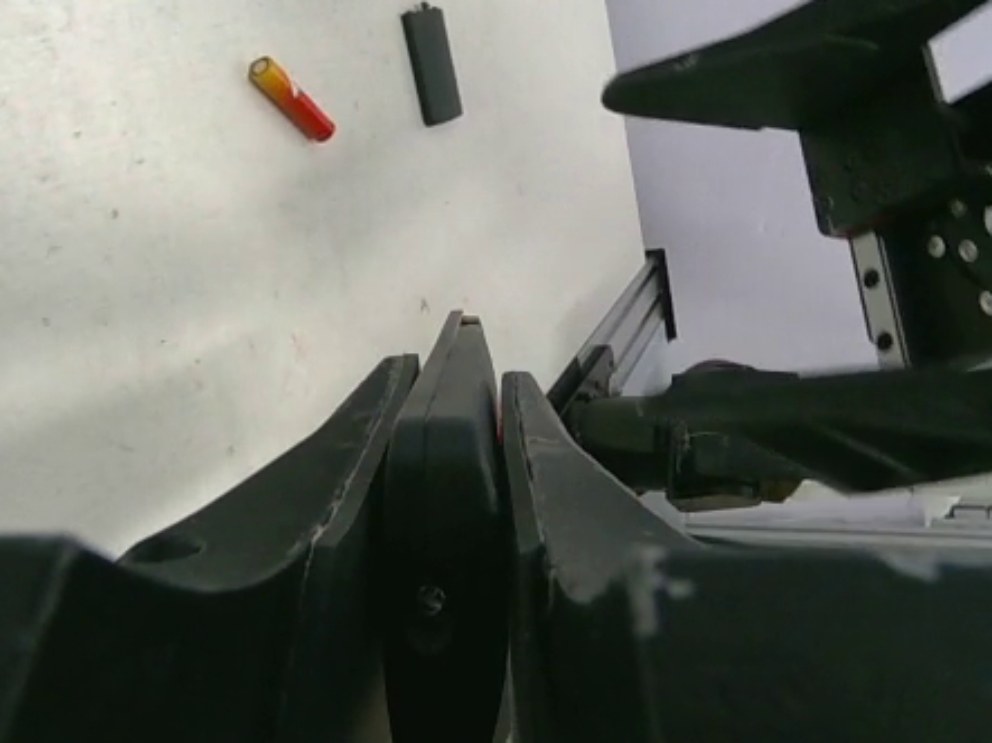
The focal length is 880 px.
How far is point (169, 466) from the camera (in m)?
0.272
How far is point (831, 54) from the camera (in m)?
0.245
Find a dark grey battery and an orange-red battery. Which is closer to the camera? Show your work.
Dark grey battery: pixel (426, 27), depth ≈ 43.6 cm
Orange-red battery: pixel (265, 72), depth ≈ 32.1 cm
Compare the depths: 32.1 < 43.6
Closer to the camera: orange-red battery
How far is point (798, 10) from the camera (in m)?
0.244
